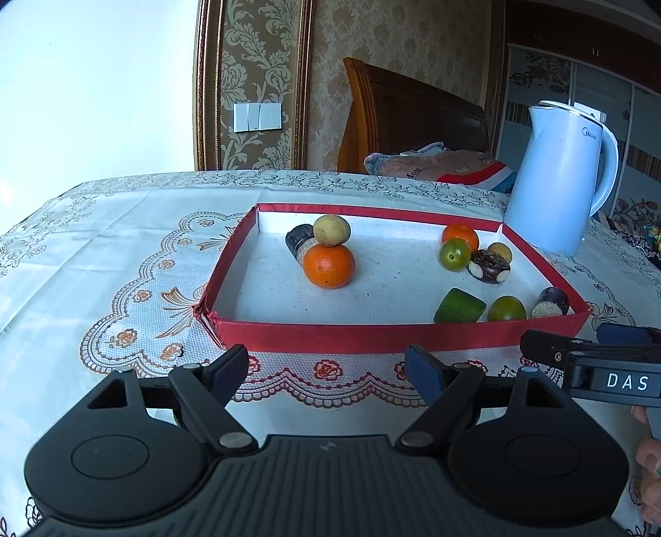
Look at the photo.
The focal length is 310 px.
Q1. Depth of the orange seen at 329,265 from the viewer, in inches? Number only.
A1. 9.8

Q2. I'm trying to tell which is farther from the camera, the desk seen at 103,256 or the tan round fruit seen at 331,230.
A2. desk

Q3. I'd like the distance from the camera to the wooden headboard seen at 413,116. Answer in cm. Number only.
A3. 136.8

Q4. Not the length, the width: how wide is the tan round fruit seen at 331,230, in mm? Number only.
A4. 30

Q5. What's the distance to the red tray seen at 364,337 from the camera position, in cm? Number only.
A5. 19.0

